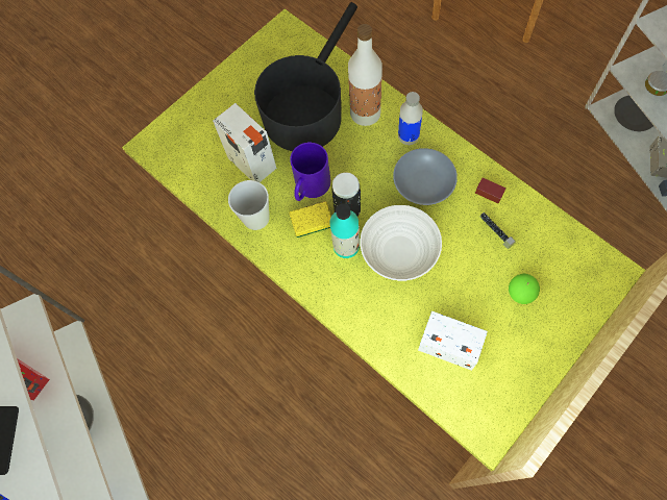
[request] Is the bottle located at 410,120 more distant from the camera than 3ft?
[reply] yes
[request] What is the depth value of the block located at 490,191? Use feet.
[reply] approx. 4.8ft
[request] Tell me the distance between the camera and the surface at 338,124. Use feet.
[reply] approx. 5.1ft
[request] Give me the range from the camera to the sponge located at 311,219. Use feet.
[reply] approx. 4.8ft
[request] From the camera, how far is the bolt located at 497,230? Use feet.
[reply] approx. 4.7ft
